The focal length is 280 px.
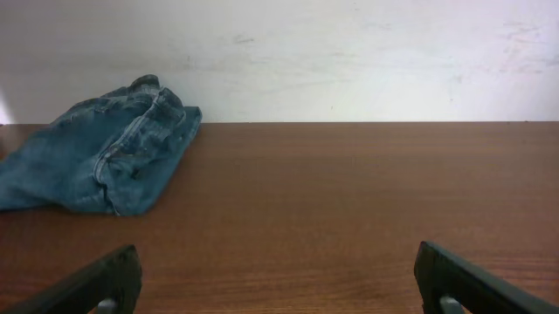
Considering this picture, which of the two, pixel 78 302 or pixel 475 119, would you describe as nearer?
pixel 78 302

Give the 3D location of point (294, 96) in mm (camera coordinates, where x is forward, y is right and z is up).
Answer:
(606, 29, 131)

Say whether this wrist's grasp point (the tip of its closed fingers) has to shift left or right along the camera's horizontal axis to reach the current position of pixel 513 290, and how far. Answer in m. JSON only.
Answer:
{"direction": "right", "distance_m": 0.053}

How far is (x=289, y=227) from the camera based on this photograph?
1.144 ft

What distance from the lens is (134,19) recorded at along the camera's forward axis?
1.713 ft

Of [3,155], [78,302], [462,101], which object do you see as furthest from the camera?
[462,101]

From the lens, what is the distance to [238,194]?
0.403 metres

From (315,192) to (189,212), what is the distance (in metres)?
0.176

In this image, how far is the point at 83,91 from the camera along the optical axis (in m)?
0.582

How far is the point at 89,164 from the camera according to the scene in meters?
0.330

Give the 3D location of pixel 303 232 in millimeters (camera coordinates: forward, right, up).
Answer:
(341, 27, -90)

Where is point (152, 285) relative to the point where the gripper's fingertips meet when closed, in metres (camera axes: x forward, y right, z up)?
(0.180, -0.125, -0.091)

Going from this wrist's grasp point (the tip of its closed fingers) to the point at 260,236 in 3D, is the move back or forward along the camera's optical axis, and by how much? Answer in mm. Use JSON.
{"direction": "forward", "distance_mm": 238}

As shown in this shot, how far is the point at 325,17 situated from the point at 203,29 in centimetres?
23.3

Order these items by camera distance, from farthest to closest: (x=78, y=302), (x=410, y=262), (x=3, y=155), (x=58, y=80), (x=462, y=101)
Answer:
(x=462, y=101)
(x=58, y=80)
(x=3, y=155)
(x=410, y=262)
(x=78, y=302)

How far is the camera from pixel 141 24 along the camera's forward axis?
1.730 feet

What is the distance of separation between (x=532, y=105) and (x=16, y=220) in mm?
965

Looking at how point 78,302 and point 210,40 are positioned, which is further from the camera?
point 210,40

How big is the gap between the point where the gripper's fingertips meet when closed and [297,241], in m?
0.243

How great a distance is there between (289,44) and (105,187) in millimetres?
409

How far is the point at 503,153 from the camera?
0.521 meters

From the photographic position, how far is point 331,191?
0.413 m

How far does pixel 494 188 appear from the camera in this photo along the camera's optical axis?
0.423 metres

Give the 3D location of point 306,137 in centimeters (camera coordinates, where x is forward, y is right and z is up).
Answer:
(56.9, 5.0, 4.1)

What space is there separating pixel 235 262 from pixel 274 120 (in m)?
0.383

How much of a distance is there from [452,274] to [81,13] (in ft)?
2.201

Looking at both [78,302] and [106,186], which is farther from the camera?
[106,186]
